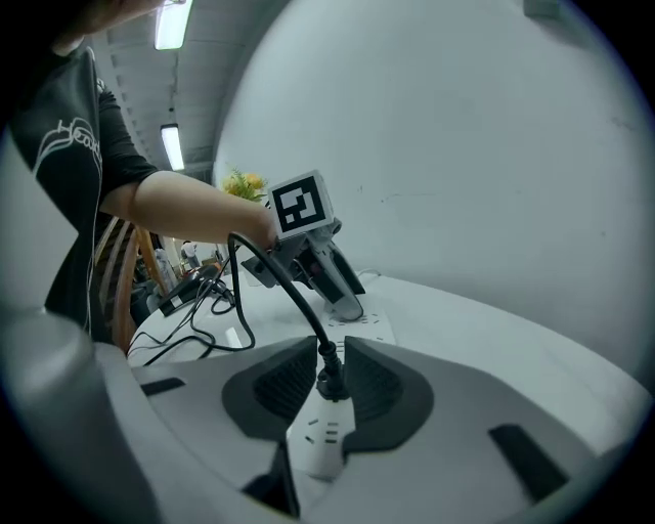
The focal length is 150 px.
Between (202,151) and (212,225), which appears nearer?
(212,225)

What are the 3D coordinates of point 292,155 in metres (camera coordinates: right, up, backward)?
(-0.143, 0.410, -0.520)

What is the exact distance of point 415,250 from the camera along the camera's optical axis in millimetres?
317

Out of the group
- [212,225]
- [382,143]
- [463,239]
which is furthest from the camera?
[382,143]

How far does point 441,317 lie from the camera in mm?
206

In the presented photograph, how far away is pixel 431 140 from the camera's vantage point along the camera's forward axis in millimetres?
217

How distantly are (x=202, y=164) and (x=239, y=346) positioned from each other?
3705mm

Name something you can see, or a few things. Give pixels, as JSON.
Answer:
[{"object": "strip", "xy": [319, 443]}, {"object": "black plug", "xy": [330, 382]}]

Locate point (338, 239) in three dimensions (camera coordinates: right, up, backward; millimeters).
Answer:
(28, 67, -482)

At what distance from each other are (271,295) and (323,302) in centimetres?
15.5

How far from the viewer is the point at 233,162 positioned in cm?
111.9

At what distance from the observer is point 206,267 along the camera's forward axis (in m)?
0.459

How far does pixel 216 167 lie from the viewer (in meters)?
1.896

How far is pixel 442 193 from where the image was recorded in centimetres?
24.0

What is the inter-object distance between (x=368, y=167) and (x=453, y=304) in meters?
0.344

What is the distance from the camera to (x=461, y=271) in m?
0.253

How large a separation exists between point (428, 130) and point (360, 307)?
344 mm

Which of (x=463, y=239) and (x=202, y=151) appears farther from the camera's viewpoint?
(x=202, y=151)
